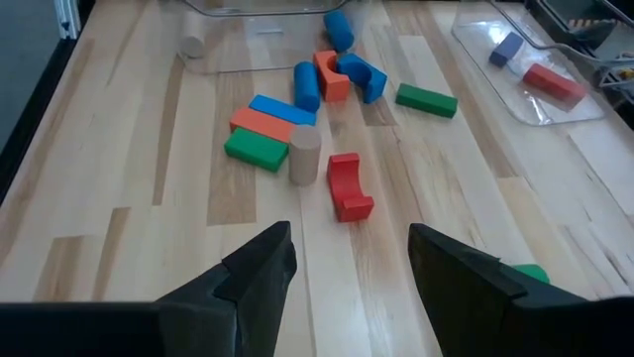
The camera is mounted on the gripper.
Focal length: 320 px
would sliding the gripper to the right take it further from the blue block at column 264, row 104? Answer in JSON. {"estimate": true}
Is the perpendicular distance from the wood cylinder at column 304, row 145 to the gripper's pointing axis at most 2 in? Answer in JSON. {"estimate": true}
